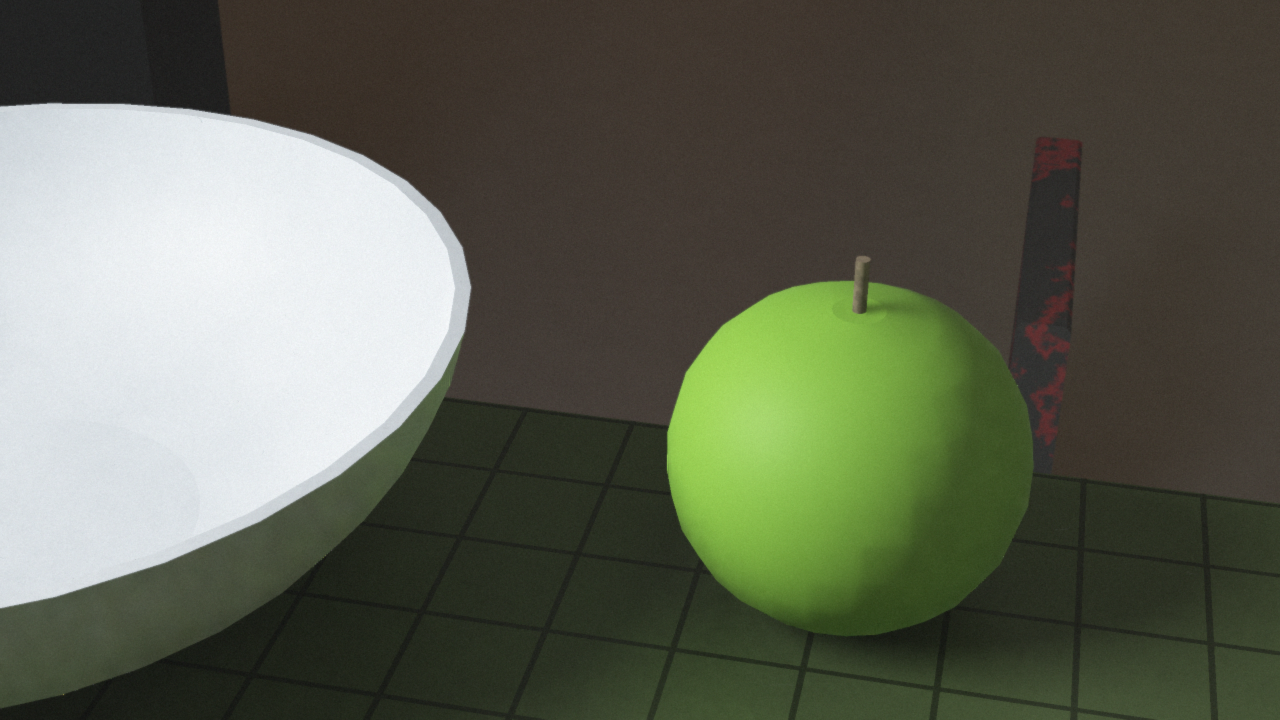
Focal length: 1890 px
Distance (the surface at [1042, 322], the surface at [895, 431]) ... 45.7 inches
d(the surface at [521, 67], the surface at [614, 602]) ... 92.8 inches
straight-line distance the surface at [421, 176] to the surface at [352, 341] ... 78.4 inches
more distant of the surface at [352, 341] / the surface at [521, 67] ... the surface at [521, 67]
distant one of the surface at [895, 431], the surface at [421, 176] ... the surface at [421, 176]
